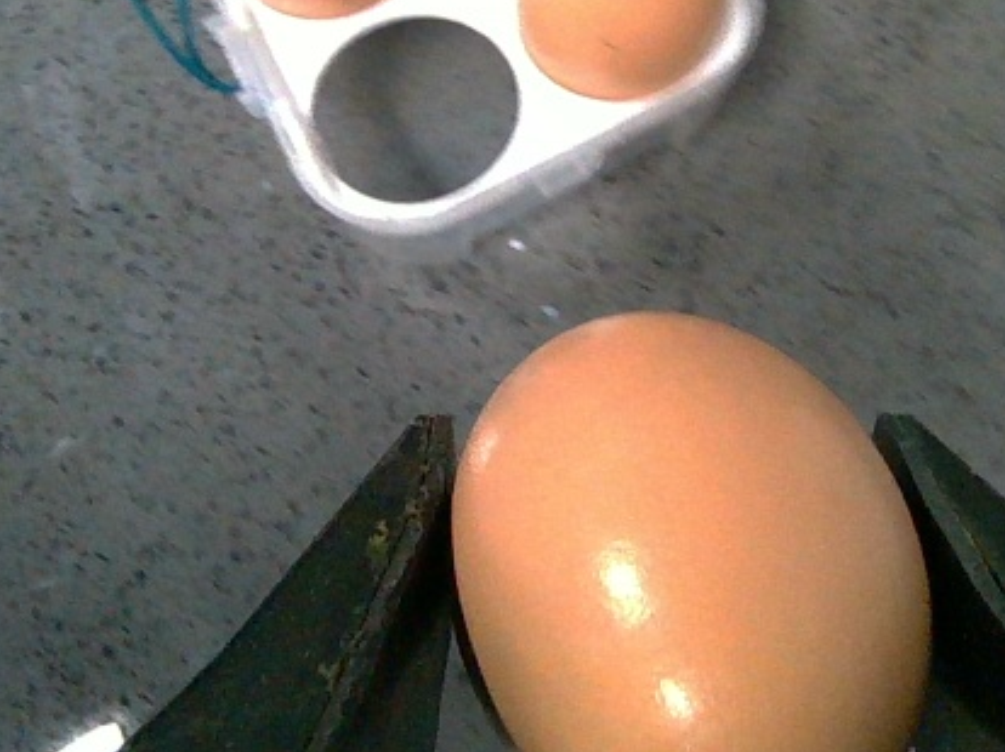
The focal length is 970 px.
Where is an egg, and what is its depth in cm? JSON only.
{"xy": [693, 571], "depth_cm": 7.2}
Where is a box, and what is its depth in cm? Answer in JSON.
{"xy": [588, 139], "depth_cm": 18.8}
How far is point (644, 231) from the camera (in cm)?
21.7
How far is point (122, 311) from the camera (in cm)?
21.2
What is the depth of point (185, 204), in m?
0.220
